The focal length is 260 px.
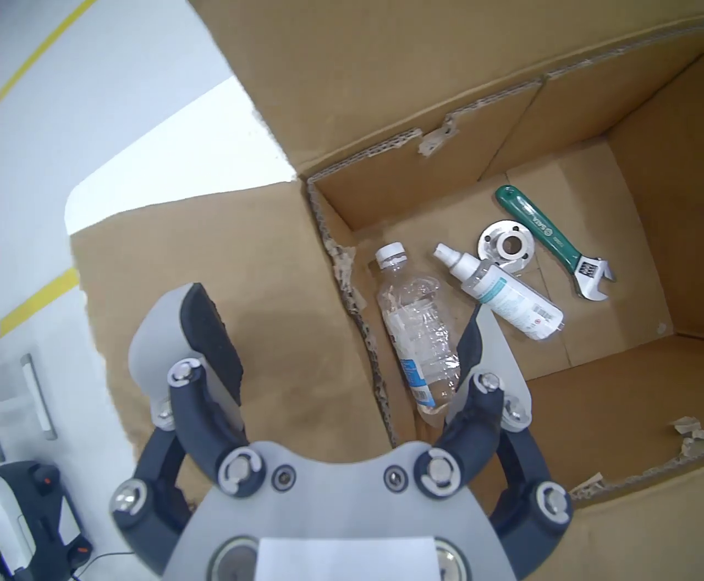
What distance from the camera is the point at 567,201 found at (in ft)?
0.867

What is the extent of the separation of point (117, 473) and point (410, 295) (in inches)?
66.32

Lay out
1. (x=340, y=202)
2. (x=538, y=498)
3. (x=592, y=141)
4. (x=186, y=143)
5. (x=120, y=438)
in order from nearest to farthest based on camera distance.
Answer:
(x=538, y=498)
(x=340, y=202)
(x=592, y=141)
(x=186, y=143)
(x=120, y=438)

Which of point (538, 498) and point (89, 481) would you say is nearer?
point (538, 498)

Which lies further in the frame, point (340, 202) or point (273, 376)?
point (340, 202)

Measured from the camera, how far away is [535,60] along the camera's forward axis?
0.129 meters

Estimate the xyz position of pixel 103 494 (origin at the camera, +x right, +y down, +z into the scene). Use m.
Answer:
(-1.185, 0.998, 1.178)

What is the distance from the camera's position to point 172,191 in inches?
14.54

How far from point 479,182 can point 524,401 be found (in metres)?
0.269

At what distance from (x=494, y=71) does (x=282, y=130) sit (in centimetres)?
11.8

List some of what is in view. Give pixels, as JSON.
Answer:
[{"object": "clear bottle", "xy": [418, 335]}]

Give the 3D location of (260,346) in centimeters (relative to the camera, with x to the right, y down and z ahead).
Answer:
(-4.7, 3.1, 14.9)

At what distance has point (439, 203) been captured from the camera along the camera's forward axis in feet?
0.960

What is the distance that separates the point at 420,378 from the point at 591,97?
0.838 feet

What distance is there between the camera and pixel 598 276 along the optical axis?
9.89 inches

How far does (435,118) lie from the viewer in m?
0.149

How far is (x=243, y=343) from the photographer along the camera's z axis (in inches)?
5.87

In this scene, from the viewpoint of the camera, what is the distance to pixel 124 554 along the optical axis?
3.798 feet
